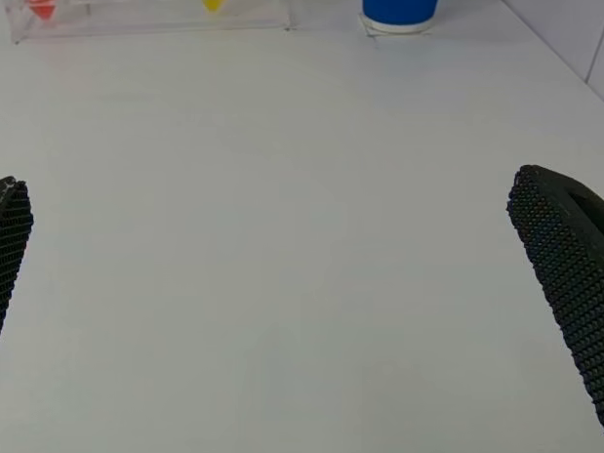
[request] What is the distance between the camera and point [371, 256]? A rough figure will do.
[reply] Around 32 centimeters.
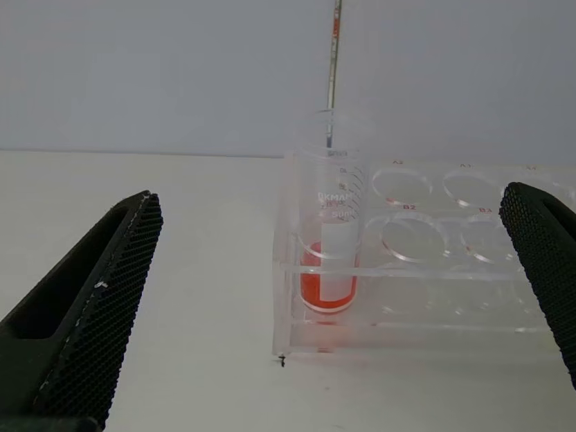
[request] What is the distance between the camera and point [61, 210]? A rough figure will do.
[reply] Around 32 centimeters.
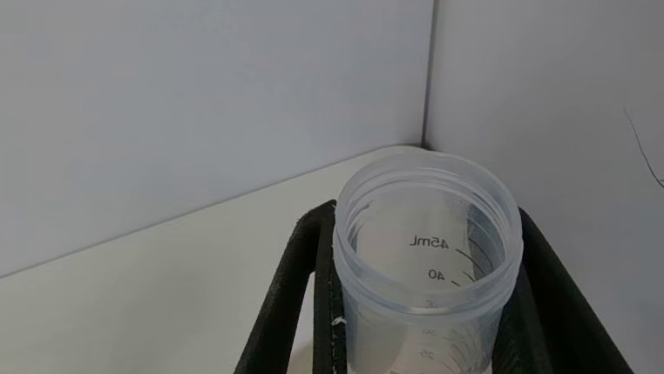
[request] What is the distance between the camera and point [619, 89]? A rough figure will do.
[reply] Around 17 centimeters.
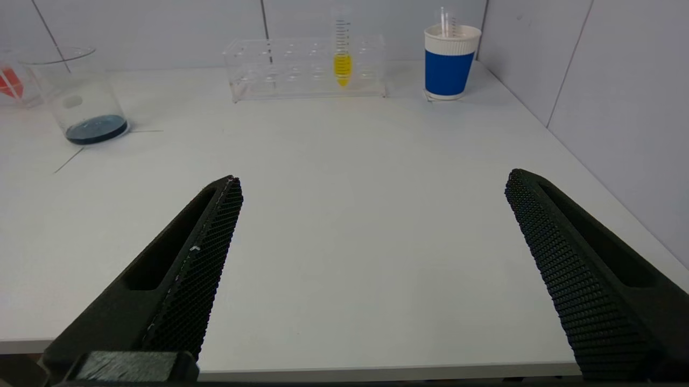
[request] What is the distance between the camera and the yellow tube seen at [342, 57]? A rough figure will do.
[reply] Around 51 centimeters.
